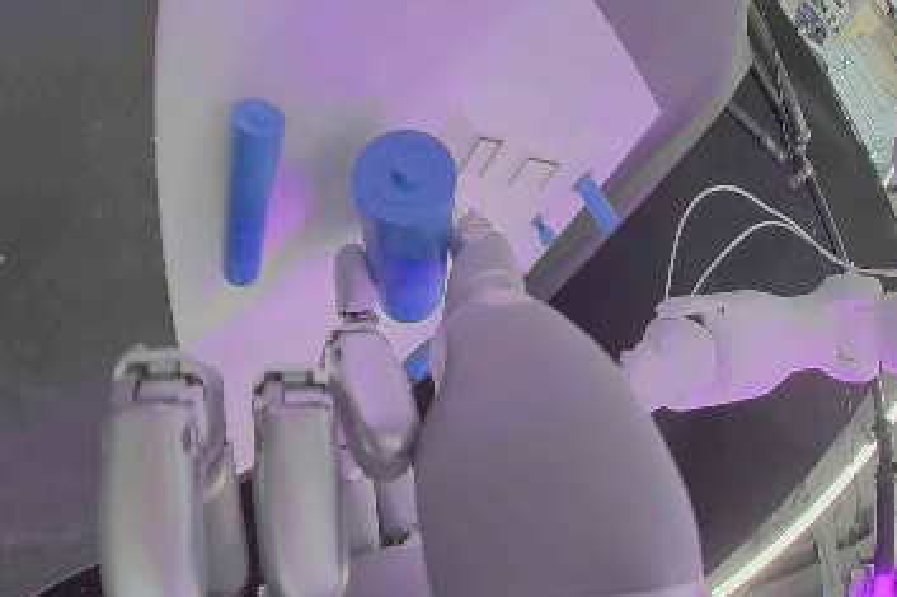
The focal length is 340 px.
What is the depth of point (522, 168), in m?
0.166
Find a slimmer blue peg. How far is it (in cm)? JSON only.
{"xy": [252, 186], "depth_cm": 7.8}
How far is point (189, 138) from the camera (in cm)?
7.0
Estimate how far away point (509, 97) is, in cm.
14.1
